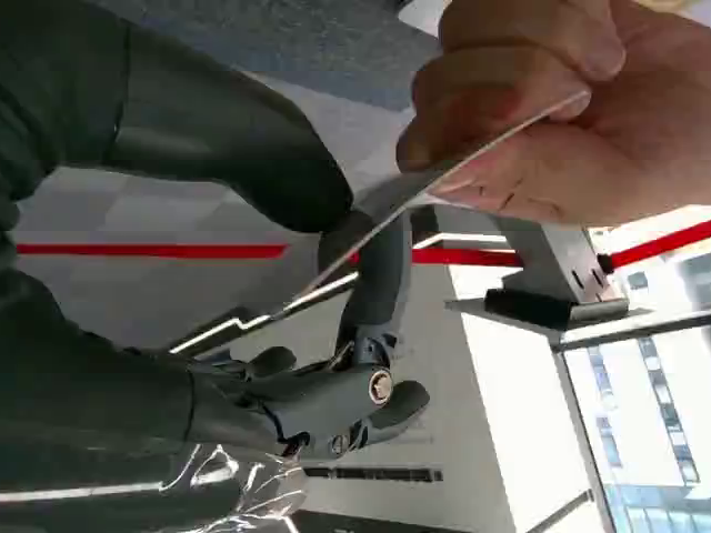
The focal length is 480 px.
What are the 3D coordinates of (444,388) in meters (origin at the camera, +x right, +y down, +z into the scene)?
(0.552, 0.754, 2.981)

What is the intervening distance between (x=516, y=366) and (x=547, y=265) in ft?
7.111

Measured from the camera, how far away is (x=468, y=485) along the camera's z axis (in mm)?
2773

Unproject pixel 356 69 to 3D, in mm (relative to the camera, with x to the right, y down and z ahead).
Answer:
(1, -690, 1682)

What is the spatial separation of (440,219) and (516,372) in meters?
1.093

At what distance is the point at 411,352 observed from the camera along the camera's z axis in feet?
10.591

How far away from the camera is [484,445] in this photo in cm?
272.9

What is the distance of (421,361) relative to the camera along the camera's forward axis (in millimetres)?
3152

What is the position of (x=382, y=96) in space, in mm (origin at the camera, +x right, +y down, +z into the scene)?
(105, -665, 1880)

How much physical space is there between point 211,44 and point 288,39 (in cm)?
23.0

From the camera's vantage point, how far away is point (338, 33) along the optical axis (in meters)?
1.495

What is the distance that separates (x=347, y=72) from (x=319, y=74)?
100 millimetres

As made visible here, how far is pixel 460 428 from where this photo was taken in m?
2.863

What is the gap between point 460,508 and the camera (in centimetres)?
279.7

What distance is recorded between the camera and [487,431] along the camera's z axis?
272.3cm

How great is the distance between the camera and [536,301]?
3.677 feet
